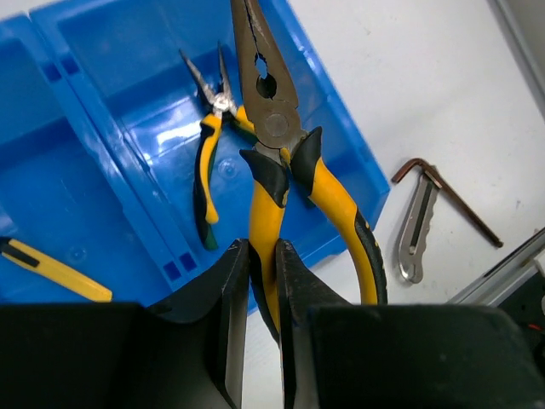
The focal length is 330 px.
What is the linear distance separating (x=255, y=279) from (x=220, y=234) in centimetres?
17.9

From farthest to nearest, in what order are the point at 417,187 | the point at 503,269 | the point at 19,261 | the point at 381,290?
1. the point at 503,269
2. the point at 417,187
3. the point at 19,261
4. the point at 381,290

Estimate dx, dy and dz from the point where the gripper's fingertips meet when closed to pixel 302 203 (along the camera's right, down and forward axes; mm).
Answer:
(34, -22, 186)

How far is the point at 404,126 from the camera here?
1.222ft

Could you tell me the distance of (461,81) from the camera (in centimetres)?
39.6

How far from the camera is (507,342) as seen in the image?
3.2cm

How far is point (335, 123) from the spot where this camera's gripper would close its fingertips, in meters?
0.127

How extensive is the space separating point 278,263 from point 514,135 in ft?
1.436

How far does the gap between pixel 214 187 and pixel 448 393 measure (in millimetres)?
297

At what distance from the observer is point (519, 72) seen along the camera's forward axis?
0.420 m

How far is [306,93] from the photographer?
24.9cm

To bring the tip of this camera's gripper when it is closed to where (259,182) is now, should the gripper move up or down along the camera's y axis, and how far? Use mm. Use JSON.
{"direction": "up", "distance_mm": 27}

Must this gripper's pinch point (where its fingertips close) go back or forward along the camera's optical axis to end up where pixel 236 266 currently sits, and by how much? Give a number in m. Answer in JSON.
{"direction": "back", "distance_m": 0.042}

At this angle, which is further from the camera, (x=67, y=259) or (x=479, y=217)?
(x=479, y=217)

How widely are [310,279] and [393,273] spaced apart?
0.295 metres

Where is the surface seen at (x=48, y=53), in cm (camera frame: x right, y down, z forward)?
(-13.0, -9.0, 18.9)

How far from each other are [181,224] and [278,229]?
188 mm

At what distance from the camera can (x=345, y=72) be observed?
0.358 meters

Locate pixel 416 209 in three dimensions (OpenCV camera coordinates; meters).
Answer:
(0.156, 0.000, 0.364)

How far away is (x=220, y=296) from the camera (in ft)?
0.274

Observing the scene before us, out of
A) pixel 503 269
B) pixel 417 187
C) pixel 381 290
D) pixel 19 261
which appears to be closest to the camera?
pixel 381 290

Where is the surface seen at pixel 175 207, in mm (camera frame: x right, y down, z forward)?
(-90, -2, 304)

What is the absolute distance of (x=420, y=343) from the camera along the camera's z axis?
0.031m

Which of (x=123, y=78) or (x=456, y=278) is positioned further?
(x=456, y=278)

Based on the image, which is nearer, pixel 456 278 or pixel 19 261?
pixel 19 261

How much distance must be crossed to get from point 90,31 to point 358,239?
209mm

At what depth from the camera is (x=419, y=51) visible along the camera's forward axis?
38.4 cm
